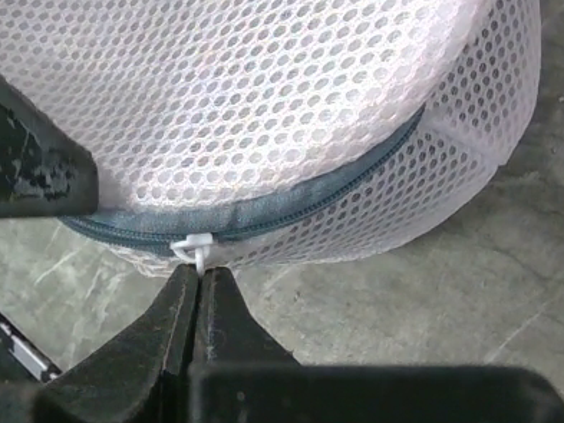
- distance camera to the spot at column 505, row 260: 23 centimeters.
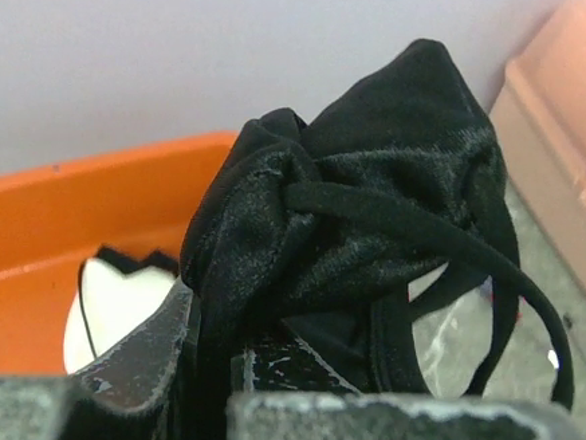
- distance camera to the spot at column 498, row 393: 57 centimeters.
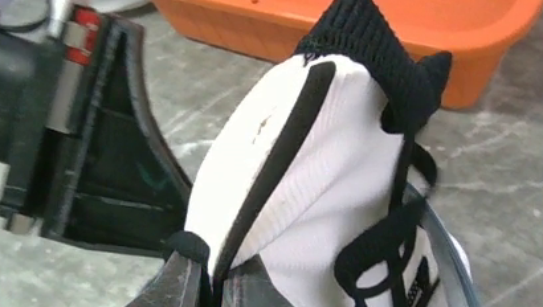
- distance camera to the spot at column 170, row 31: 62 centimeters.
